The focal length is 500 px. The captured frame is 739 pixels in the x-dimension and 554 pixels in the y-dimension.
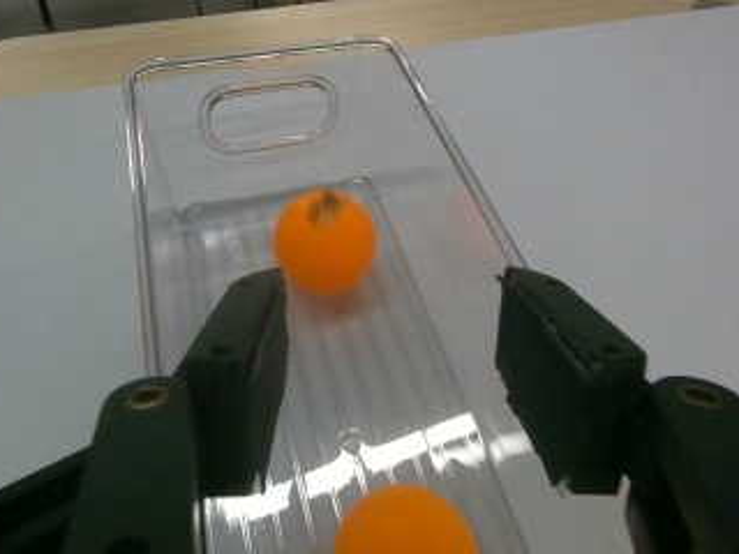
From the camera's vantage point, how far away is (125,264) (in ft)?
0.700

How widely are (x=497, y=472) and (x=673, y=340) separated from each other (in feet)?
0.325

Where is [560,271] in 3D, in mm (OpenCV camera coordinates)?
(85, -3, 230)

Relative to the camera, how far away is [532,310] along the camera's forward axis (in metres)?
0.082

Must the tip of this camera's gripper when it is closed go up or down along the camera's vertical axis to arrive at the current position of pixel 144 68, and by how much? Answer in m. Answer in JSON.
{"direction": "up", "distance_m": 0.080}

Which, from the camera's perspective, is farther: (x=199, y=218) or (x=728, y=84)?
(x=728, y=84)

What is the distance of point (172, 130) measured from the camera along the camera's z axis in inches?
10.03

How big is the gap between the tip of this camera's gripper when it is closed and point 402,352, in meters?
0.090

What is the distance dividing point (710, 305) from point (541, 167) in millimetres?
100

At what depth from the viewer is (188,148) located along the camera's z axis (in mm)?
250

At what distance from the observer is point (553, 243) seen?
238 mm

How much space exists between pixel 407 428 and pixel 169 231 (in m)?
0.134

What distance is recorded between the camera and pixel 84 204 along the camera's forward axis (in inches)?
8.99

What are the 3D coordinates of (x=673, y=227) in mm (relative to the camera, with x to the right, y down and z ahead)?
(147, -24, 250)

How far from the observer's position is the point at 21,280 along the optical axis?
20.5 centimetres

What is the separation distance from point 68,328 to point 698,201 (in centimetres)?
30.2

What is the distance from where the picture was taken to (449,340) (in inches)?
8.09

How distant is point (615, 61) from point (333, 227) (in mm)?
250

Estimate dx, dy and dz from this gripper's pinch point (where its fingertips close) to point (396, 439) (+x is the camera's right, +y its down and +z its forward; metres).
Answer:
(0.006, 0.051, 0.068)

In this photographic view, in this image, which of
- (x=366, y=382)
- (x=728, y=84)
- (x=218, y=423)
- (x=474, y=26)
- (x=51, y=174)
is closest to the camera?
(x=218, y=423)

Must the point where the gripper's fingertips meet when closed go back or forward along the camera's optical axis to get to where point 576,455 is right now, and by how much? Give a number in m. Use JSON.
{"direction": "back", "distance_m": 0.039}

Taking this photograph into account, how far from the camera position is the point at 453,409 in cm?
18.9

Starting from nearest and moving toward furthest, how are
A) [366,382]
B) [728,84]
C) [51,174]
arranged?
[366,382], [51,174], [728,84]

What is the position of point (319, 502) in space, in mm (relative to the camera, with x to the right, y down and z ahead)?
(-17, 76, 168)

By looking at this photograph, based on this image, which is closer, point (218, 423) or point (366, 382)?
point (218, 423)

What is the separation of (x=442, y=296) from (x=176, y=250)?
118 millimetres

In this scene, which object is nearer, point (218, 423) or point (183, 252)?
point (218, 423)
